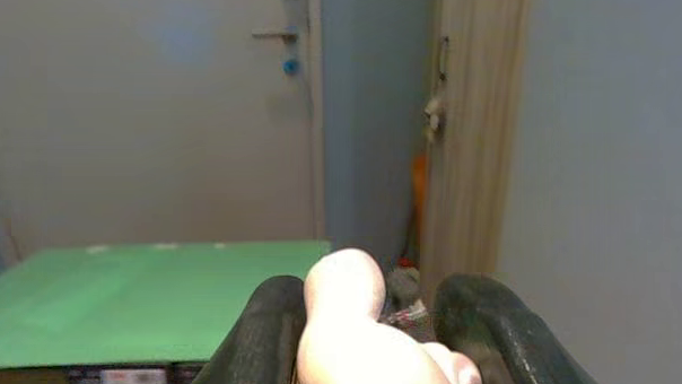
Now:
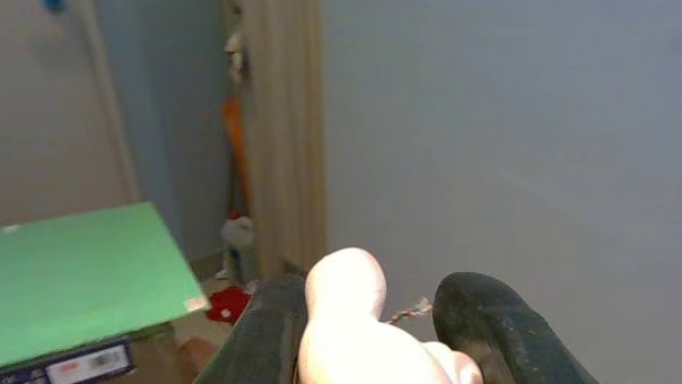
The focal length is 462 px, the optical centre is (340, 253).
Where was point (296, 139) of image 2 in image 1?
[477, 202]
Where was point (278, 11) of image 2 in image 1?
[480, 80]
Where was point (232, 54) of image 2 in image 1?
[429, 116]
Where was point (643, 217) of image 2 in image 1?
out of view
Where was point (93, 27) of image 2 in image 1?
[316, 87]
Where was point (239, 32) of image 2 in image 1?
[441, 96]
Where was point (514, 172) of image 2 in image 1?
out of view
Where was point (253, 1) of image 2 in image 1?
[458, 70]
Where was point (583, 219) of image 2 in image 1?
out of view
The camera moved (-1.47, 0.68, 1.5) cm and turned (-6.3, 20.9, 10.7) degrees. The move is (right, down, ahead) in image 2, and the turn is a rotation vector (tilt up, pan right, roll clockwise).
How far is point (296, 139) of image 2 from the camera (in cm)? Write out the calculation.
In image 1: (477, 202)
Lens distortion: small
With the camera's turn undone = (477, 202) rotated by (6.3, -20.9, -10.7) degrees = (290, 144)
Shift in x = 290 − 296 = -6 px, too small to triangulate
Estimated depth ≈ 103.8 cm
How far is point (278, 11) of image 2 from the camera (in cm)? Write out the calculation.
In image 1: (480, 80)
Lens distortion: small
With the camera's turn undone = (480, 80) rotated by (6.3, -20.9, -10.7) degrees = (271, 17)
Shift in x = 271 − 278 = -7 px, too small to triangulate
Estimated depth ≈ 94.1 cm
